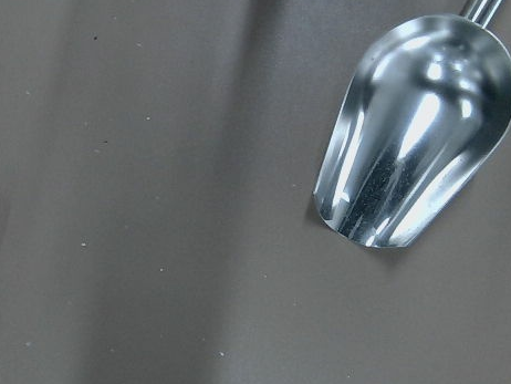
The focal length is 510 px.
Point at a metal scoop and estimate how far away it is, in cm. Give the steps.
Pixel: (417, 151)
Edge pixels: (379, 37), (504, 137)
Span in the image = sqrt((504 - 379)**2 + (137 - 37)**2) = 160 px
Actual span ~ 9.7 cm
Distance = focal length * actual span / span in the image = 510 * 9.7 / 160 = 30.9 cm
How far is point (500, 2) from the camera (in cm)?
32.2
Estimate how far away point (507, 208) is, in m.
0.34
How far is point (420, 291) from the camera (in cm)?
34.1
